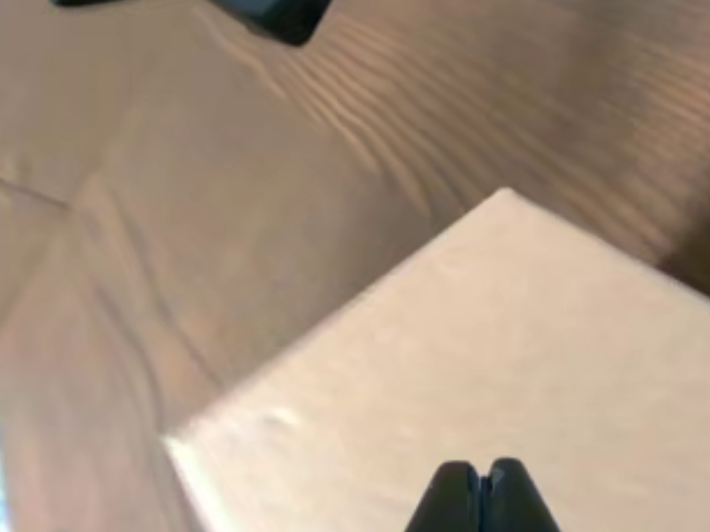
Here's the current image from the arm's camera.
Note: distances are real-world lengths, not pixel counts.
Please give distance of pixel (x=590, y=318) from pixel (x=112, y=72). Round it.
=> about 74 centimeters
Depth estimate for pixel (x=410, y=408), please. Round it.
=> about 22 centimeters
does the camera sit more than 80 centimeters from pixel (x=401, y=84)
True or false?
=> false
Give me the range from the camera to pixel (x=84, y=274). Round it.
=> about 79 centimeters
